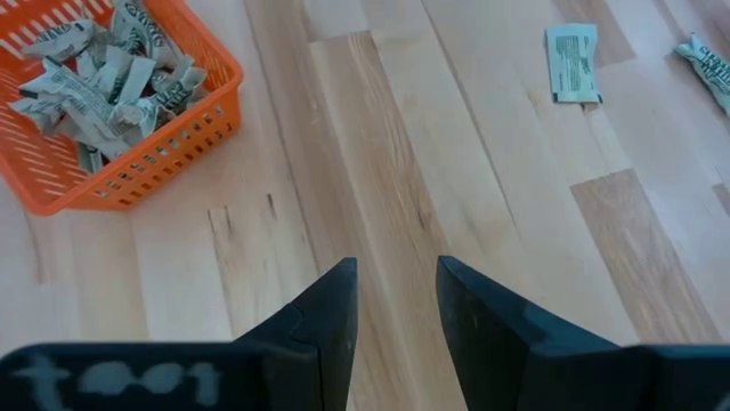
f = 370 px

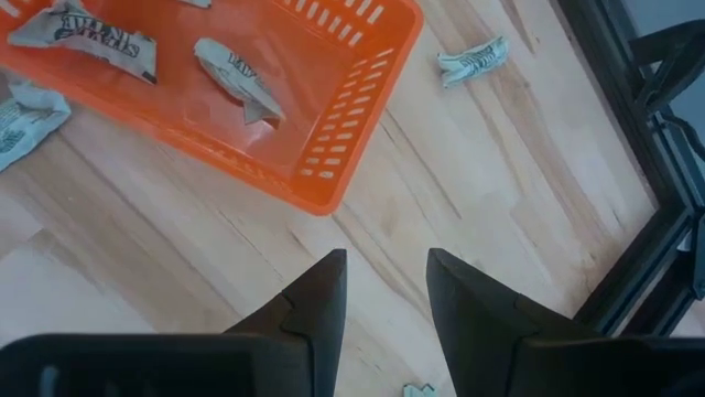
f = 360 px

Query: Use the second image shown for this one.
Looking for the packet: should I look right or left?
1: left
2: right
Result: 1
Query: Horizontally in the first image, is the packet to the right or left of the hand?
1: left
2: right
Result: 2
